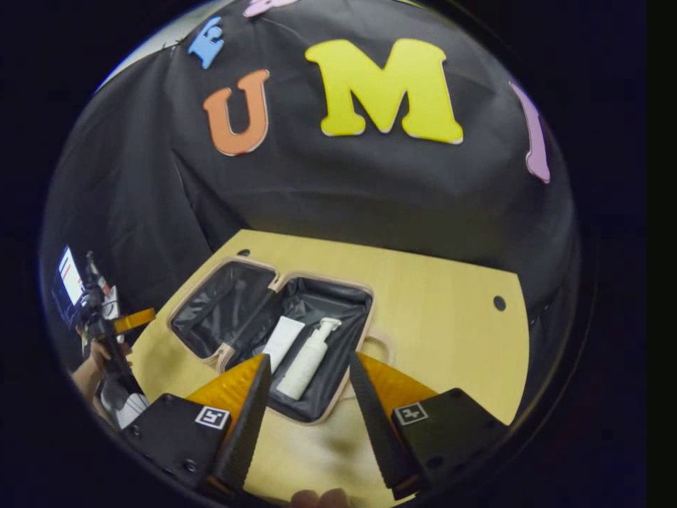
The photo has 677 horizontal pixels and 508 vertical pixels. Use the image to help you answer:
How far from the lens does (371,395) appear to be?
9.0cm

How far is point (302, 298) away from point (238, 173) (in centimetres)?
45.3

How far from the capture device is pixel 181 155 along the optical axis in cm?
52.4

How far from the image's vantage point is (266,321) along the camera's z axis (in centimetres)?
41.5

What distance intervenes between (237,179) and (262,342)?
0.52 m

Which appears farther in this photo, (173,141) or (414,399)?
(173,141)

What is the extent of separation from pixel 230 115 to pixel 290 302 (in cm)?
59.4

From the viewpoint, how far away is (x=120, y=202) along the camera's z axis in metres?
0.54

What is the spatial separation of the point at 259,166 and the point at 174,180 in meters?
0.29

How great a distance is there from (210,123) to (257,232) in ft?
1.44

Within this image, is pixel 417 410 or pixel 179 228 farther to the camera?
pixel 179 228

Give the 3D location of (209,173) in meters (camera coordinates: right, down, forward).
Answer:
(-0.371, -0.288, 0.580)

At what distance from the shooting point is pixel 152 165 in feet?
1.68

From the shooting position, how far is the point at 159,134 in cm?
45.6

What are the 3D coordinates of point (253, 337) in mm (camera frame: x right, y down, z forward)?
(-155, 175, 384)

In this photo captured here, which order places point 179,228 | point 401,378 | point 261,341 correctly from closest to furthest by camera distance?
point 401,378, point 261,341, point 179,228

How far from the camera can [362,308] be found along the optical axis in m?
0.45

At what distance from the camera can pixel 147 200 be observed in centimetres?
57.6

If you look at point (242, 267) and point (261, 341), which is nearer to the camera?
point (261, 341)

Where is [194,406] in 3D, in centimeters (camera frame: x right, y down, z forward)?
(-5.4, 6.7, 5.8)

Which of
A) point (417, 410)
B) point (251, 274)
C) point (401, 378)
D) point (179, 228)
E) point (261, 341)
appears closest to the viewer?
point (417, 410)

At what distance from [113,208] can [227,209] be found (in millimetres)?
505

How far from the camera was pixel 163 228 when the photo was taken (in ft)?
2.15
